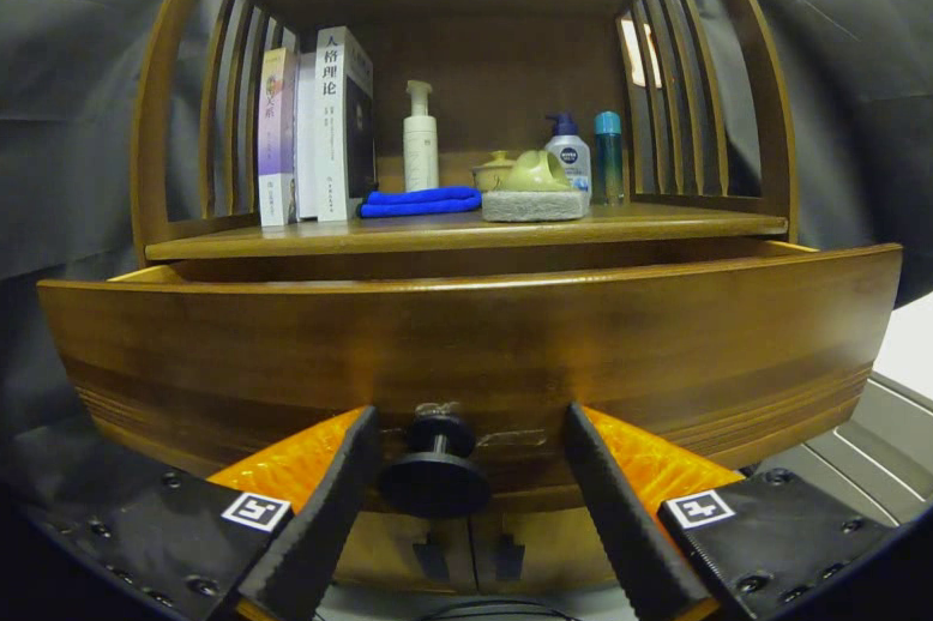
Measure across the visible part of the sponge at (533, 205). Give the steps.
True size ≈ 7.2 cm
Edges: (482, 205), (583, 205)
Apparent size = 583 - 482 = 101 px
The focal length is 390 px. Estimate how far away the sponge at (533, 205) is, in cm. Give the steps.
Depth = focal length · true size / apparent size = 390 · 7.2 / 101 = 27.8 cm
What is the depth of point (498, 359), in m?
0.14
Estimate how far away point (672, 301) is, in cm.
13.6
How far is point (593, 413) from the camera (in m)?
0.14
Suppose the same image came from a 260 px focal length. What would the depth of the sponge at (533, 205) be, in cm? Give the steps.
Depth = focal length · true size / apparent size = 260 · 7.2 / 101 = 18.5 cm
